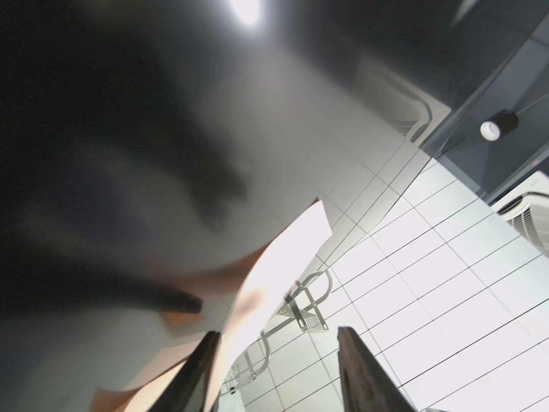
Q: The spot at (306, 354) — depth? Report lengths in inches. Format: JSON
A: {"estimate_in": 28.2}
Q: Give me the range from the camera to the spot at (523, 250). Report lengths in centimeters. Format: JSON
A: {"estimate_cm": 63.4}
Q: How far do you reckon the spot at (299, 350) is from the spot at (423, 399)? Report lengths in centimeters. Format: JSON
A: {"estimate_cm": 33.0}
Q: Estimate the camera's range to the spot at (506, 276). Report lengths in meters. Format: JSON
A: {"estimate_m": 0.626}
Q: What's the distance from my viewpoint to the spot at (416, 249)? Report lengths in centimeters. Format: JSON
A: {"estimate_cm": 71.7}
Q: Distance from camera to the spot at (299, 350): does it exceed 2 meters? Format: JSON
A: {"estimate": false}
